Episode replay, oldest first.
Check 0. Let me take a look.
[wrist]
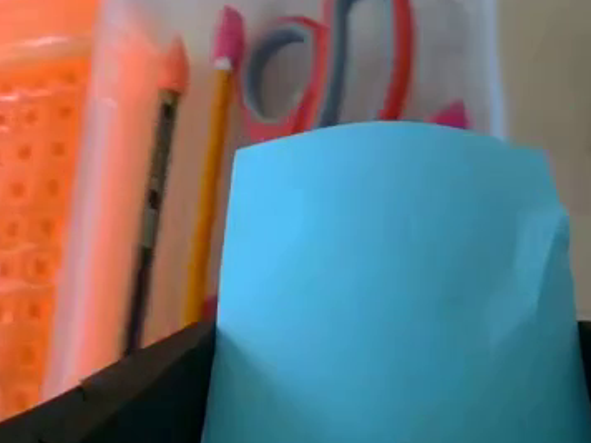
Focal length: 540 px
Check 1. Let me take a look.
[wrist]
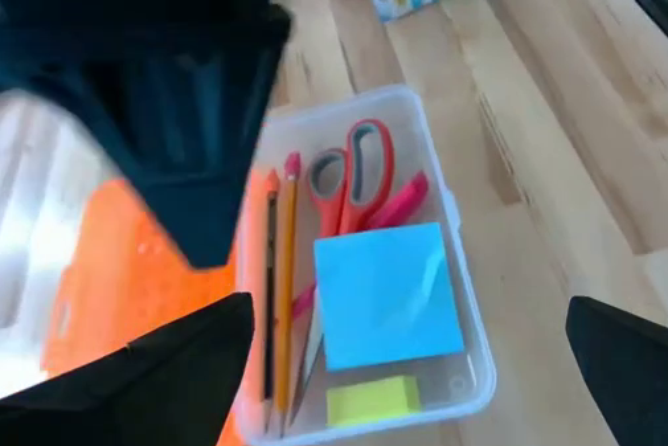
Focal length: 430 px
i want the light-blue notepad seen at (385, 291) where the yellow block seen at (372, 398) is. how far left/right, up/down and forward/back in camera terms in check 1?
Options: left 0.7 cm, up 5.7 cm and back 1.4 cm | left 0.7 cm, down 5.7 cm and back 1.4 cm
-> left 0.7 cm, down 5.7 cm and back 1.4 cm
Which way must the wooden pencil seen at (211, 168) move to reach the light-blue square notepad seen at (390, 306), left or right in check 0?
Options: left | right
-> right
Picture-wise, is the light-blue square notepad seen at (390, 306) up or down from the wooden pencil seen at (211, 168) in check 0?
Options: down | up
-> down
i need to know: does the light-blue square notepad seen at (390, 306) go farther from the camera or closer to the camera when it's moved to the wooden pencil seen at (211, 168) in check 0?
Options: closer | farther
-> farther
